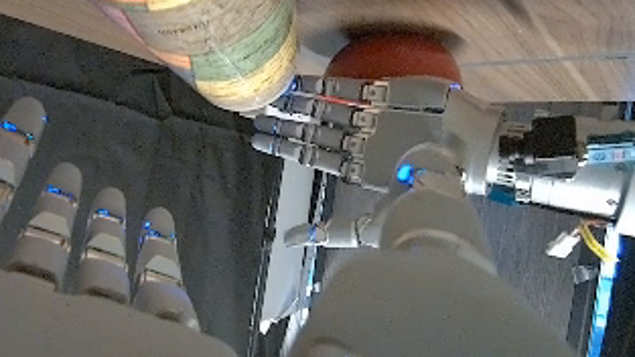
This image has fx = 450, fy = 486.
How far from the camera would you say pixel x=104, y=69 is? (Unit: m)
0.702 m.
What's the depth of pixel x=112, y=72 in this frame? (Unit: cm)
71.4 cm.
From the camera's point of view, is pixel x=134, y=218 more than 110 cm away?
Nope.
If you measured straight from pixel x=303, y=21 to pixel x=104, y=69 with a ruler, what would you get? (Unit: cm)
41.1 cm.
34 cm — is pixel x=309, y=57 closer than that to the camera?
Nope.
